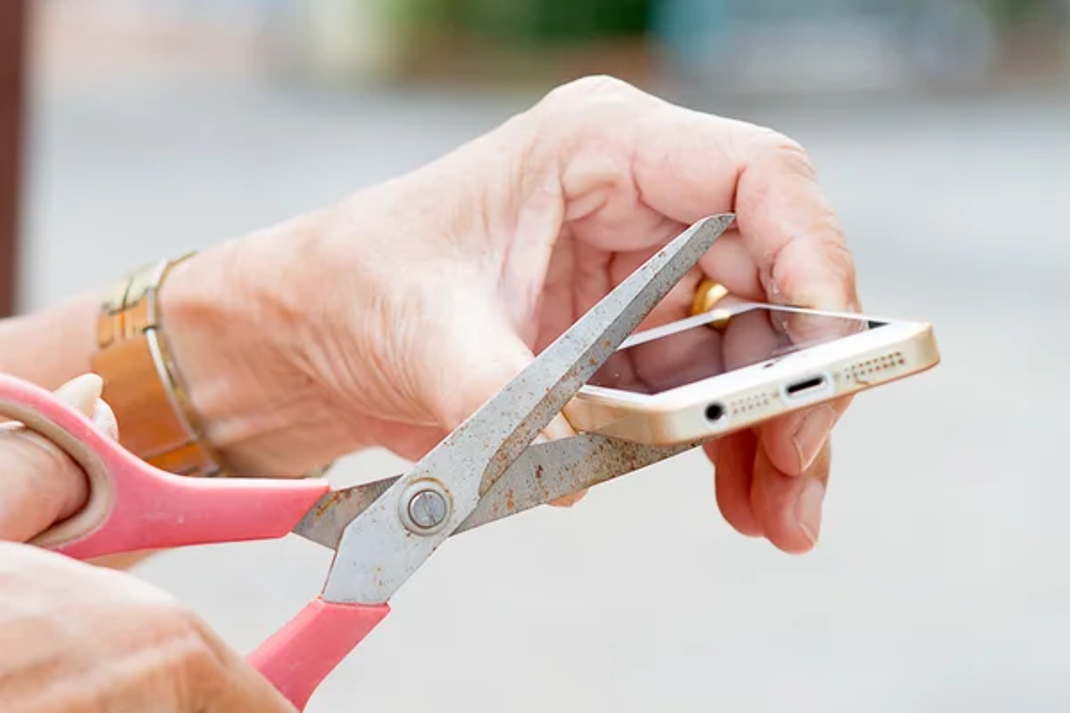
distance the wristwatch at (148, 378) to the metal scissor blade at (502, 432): 125 mm.
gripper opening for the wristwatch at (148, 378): 16 mm.
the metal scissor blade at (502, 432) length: 89 mm.
